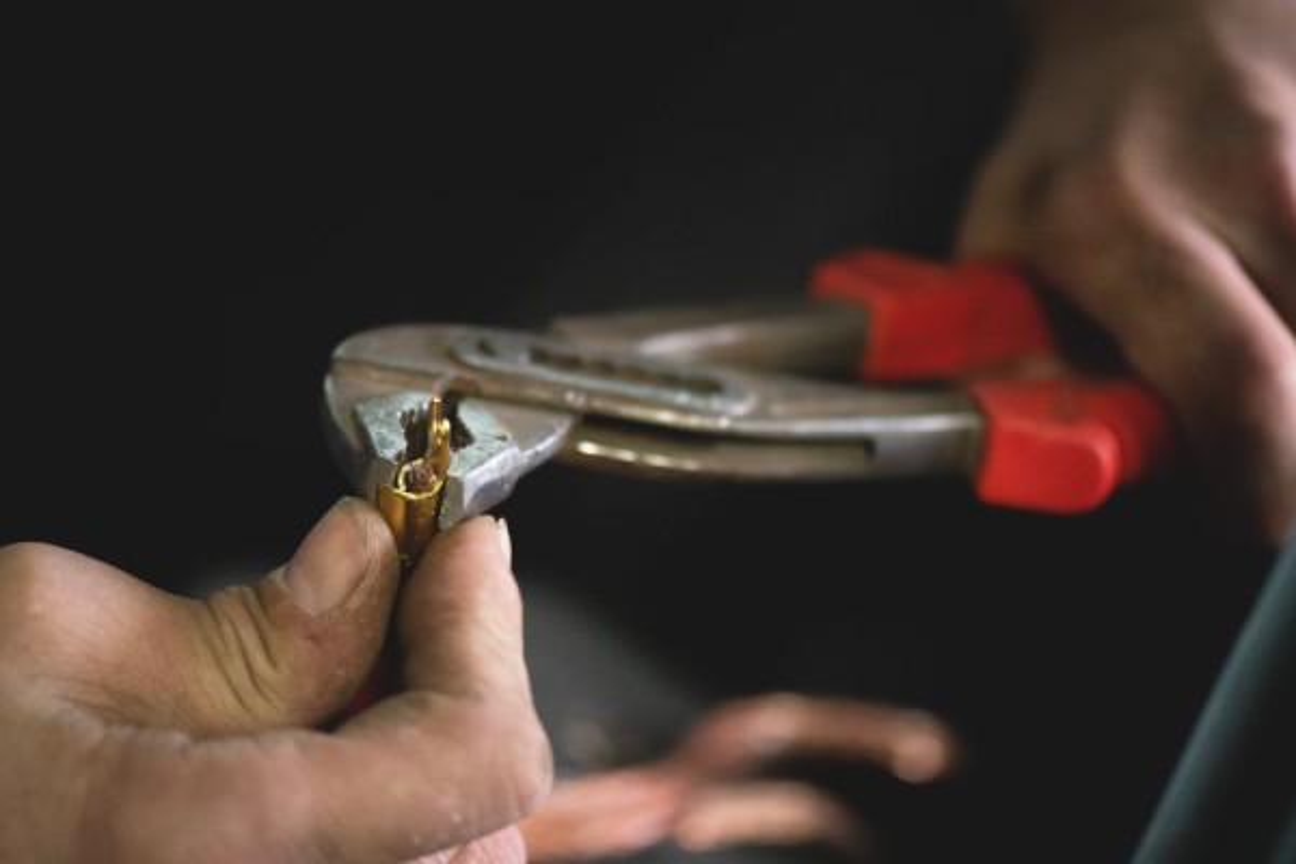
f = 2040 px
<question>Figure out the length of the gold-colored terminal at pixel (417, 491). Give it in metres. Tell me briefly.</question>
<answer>Maybe 0.024 meters.</answer>
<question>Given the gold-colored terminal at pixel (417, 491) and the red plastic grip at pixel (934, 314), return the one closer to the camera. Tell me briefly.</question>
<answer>The gold-colored terminal.</answer>
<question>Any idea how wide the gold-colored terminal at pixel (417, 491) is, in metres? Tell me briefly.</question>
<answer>Something like 0.008 meters.</answer>
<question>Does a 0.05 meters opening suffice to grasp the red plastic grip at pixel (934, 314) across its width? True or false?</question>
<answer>true</answer>
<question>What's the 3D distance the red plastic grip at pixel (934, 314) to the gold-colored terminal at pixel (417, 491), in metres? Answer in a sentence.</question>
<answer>The distance is about 0.140 meters.</answer>
